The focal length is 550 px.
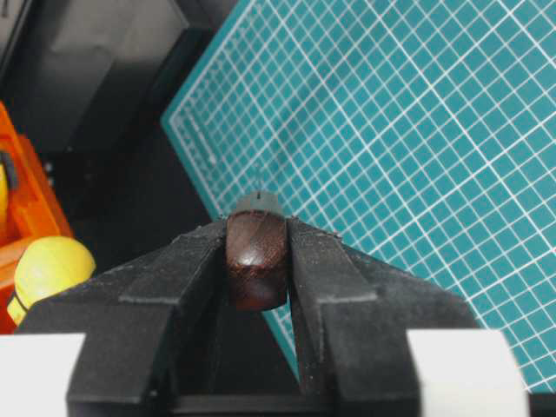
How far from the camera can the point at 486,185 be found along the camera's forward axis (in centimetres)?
28.3

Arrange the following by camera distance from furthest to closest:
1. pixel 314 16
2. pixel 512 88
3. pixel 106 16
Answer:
pixel 106 16 → pixel 314 16 → pixel 512 88

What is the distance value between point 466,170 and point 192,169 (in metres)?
0.221

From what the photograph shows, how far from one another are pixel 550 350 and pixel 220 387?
25.7 cm

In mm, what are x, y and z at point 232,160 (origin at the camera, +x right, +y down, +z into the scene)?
(-26, -33, 410)

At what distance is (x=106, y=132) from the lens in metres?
0.485

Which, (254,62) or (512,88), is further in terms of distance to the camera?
(254,62)

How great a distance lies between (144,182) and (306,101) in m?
0.181

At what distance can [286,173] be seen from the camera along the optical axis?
37.7 centimetres

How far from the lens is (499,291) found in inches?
11.07

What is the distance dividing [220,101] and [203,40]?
0.049 metres

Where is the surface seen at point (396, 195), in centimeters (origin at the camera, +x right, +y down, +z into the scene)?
(7.4, -0.6, 32.0)

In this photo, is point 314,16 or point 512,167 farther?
point 314,16

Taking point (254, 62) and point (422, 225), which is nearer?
point (422, 225)

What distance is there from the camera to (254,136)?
396mm

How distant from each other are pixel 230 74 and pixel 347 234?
0.150 meters

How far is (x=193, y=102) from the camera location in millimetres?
433

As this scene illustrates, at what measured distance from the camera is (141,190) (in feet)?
1.572

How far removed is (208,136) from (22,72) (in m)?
0.287

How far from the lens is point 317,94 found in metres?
0.353

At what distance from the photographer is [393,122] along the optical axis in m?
0.317

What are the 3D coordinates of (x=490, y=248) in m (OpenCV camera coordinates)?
(0.114, 0.022, 0.283)

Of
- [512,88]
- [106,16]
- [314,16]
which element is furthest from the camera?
[106,16]
